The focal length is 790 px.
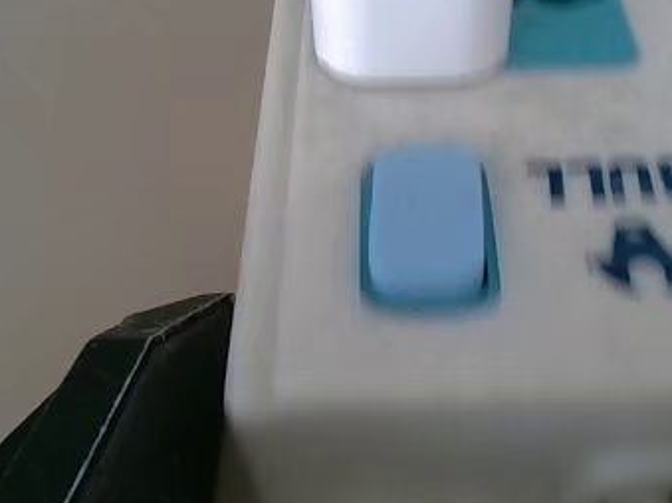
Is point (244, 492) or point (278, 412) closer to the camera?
point (278, 412)

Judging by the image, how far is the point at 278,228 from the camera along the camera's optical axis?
80mm

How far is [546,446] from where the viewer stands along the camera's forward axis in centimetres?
7.5

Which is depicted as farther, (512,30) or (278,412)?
(512,30)

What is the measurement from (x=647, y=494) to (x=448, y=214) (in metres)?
0.035

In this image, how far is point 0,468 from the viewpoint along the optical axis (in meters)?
0.064

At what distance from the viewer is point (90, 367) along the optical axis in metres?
0.075

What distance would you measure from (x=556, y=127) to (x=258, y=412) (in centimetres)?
4.9

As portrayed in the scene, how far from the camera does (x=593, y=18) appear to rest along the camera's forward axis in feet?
0.326

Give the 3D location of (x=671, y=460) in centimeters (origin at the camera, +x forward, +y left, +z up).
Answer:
(7.5, -3.4, -2.1)

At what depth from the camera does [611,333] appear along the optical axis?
0.240 feet

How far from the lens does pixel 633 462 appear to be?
0.250ft

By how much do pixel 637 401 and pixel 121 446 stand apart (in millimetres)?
46

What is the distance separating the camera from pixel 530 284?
7.8 cm

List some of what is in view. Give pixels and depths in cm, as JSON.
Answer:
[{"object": "blue switch", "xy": [429, 228], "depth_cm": 7.8}]

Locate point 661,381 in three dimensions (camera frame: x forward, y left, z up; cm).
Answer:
(6.9, -3.0, -1.2)

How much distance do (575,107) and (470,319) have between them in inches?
1.33
